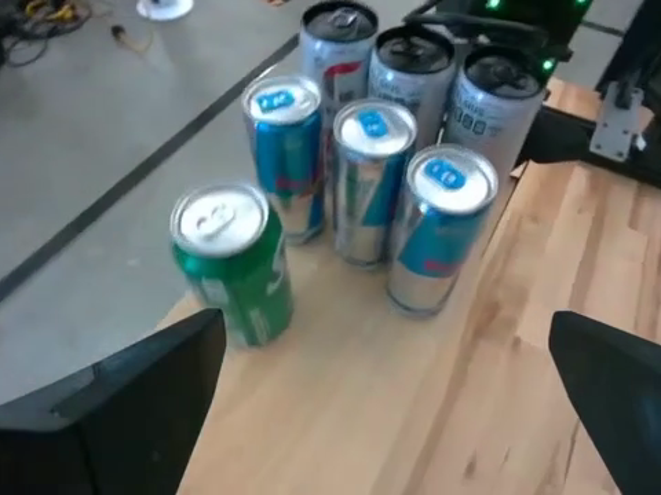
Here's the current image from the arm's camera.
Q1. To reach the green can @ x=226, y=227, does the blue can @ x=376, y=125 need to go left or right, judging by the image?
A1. left

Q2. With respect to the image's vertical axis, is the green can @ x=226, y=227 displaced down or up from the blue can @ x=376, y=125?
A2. down

